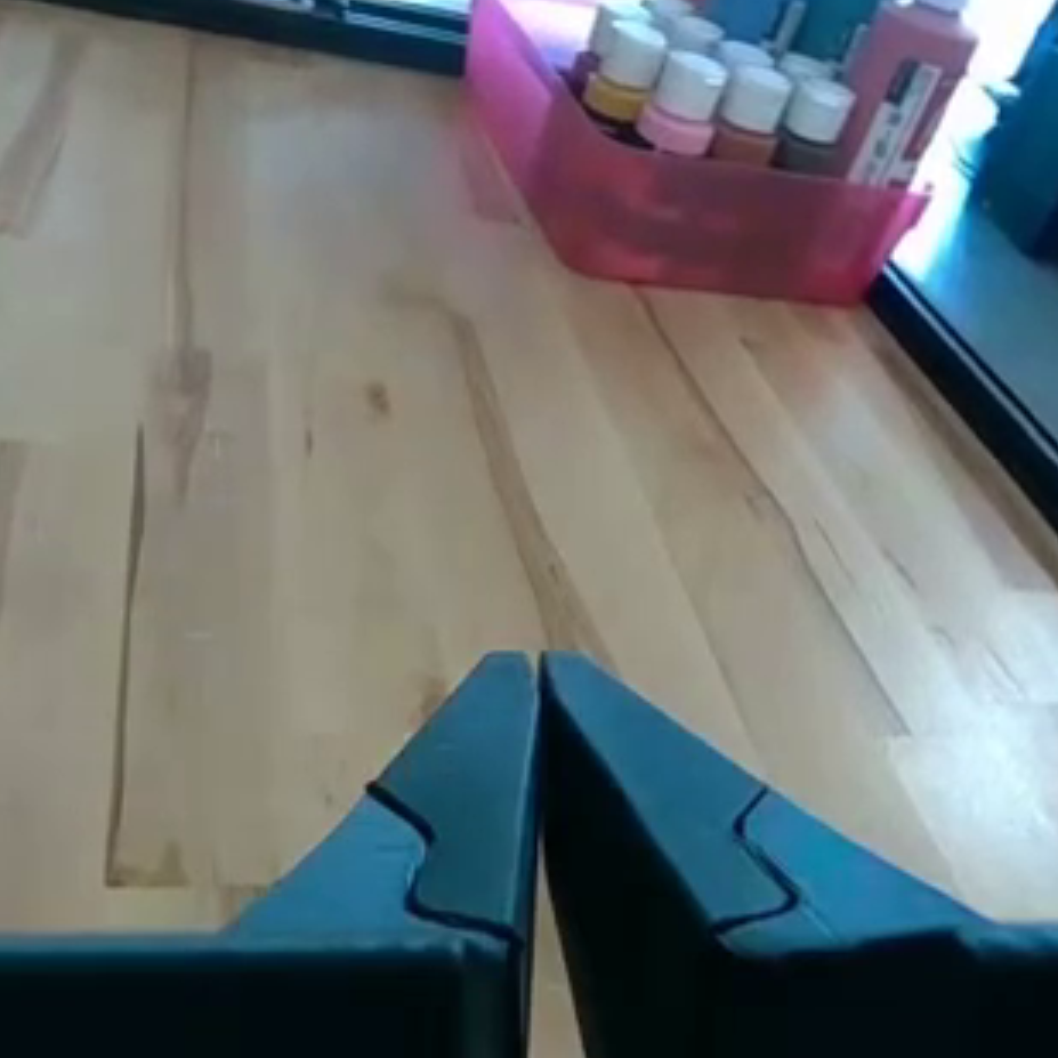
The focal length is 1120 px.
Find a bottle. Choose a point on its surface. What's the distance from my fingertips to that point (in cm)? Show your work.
Where the fingertips would meet: pixel (559, 711), depth ≈ 10.9 cm
Bottle: pixel (758, 87), depth ≈ 49.3 cm
Forward = object depth − fingertip depth = 49.3 − 10.9 = 38.4 cm
Right of the fingertips ≈ 12.6 cm
Down from the fingertips ≈ -21.0 cm
Total distance = √(forward² + right² + down²) = √(38.4² + 12.6² + (-21.0)²) = 45.5 cm
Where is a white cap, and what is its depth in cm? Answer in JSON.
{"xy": [689, 83], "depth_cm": 48.4}
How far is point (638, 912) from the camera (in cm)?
7.3
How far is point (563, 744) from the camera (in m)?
0.09
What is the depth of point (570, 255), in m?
0.53
